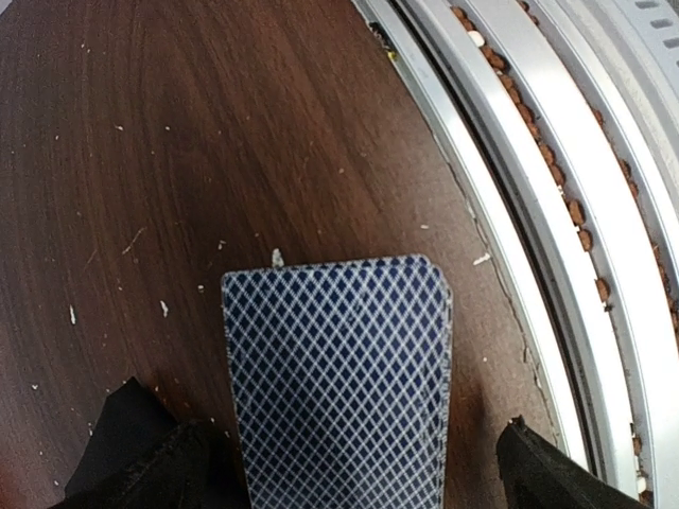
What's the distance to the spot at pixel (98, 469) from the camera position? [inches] 4.8 inches or so.
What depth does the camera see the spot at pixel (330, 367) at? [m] Around 0.091 meters.
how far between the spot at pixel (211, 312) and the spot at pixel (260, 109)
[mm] roughly 78 millimeters
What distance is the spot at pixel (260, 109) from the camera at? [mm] 124 millimeters.
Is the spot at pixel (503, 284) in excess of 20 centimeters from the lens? no
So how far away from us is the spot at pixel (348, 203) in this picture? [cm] Looks like 11.8 centimeters.
